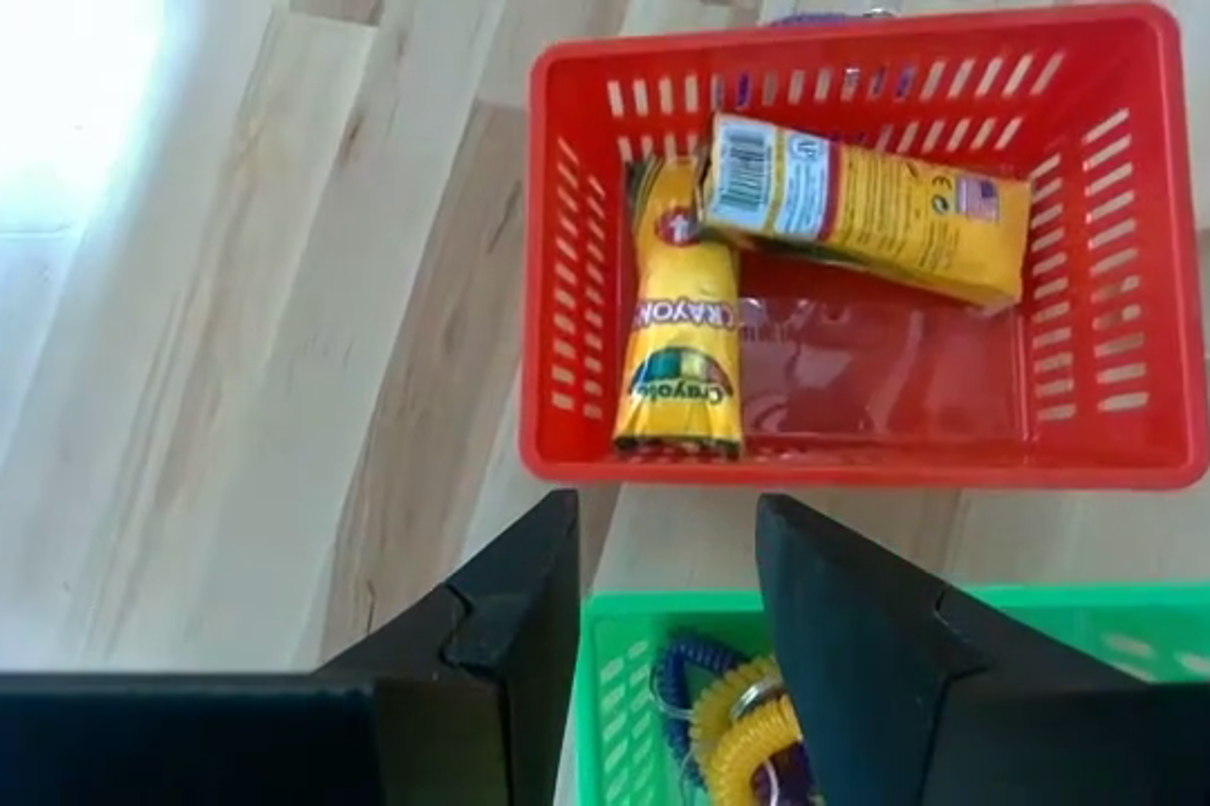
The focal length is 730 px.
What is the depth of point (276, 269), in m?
0.256
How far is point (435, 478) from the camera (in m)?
0.238
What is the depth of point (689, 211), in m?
0.206
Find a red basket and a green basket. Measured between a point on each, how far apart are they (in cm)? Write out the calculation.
Red basket: at (910, 390), depth ≈ 21.6 cm
Green basket: at (1168, 630), depth ≈ 17.1 cm
Difference across the image ≈ 7.2 cm
Depth difference = 21.6 - 17.1 = 4.5 cm
Total distance = sqrt(difference across the image^2 + depth difference^2) = sqrt(7.2^2 + 4.5^2) = 8.5 cm
